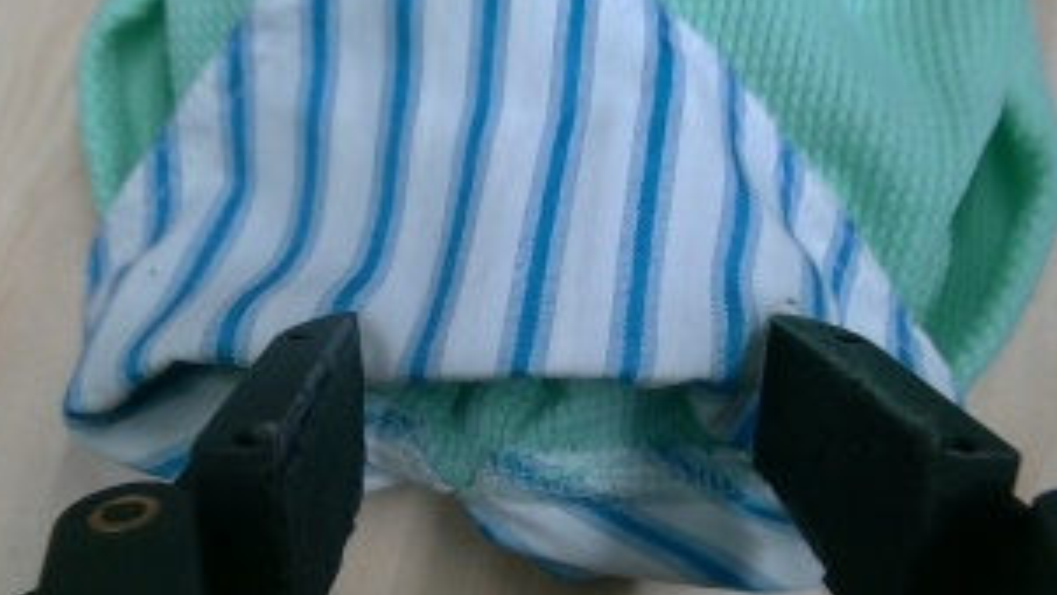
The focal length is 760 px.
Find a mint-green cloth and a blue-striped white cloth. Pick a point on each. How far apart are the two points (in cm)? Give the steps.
Mint-green cloth: at (855, 1), depth ~ 13.3 cm
Blue-striped white cloth: at (467, 155), depth ~ 11.4 cm
Difference in the image plane ~ 7.4 cm
Depth difference = 13.3 - 11.4 = 1.9 cm
Total distance = sqrt(difference in the image plane**2 + depth difference**2) = sqrt(7.4**2 + 1.9**2) = 7.6 cm
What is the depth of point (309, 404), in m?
0.075
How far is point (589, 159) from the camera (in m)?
0.111
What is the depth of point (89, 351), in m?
0.097
